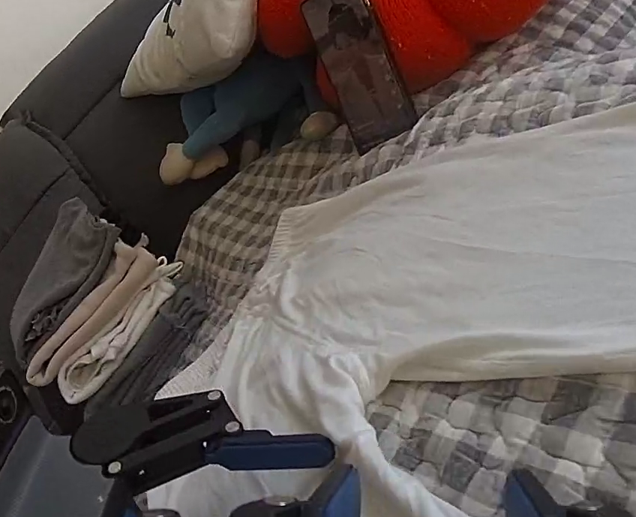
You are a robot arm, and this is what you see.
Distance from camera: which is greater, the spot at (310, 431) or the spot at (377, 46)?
the spot at (377, 46)
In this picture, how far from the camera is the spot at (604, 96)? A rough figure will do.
282 millimetres
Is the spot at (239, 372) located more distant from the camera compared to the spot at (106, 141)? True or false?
false
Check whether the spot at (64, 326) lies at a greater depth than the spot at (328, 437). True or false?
true
